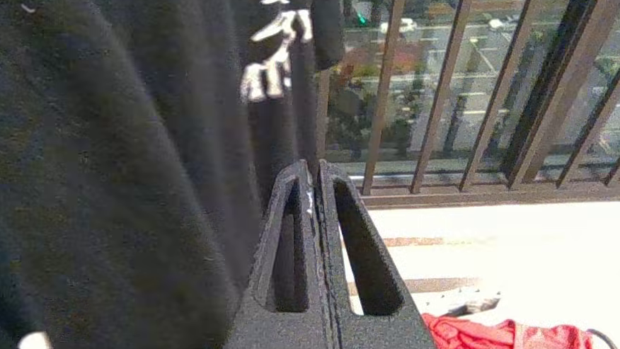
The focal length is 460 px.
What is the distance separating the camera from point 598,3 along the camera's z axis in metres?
0.93

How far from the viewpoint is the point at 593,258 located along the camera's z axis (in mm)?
1338

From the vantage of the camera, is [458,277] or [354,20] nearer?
[354,20]

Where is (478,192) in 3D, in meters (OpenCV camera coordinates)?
(0.422, 0.044, 1.220)

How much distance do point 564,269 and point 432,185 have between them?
0.49 m

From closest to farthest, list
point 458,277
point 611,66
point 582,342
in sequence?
point 582,342, point 611,66, point 458,277

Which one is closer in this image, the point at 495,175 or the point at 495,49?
the point at 495,49

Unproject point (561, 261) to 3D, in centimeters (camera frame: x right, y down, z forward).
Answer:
(69.0, 24.1, 133.7)

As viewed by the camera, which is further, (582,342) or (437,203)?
(437,203)

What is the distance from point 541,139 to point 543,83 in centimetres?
14.1

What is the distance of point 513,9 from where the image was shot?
36.88 inches

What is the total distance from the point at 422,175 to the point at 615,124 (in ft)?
1.50

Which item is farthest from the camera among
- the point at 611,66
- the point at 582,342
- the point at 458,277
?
the point at 458,277

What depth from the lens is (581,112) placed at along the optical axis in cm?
112.5

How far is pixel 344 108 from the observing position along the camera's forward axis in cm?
105.2

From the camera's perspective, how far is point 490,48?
990 mm

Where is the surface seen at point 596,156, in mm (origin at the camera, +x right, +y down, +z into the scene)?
(714, -45, 1234)

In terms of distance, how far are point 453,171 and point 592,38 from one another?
41.0cm

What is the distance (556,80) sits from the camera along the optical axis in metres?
1.04

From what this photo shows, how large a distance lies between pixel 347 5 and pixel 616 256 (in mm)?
1045

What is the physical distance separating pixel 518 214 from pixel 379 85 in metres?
0.53

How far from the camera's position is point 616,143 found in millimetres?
1207

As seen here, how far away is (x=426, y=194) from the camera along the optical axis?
1.20 metres
